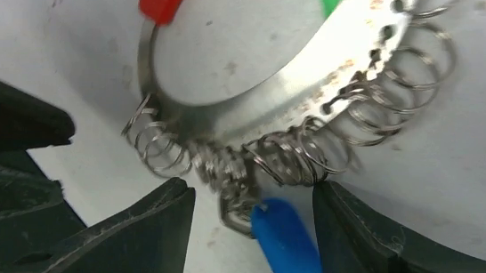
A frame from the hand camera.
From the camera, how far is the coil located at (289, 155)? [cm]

15.1 cm

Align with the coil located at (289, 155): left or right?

right

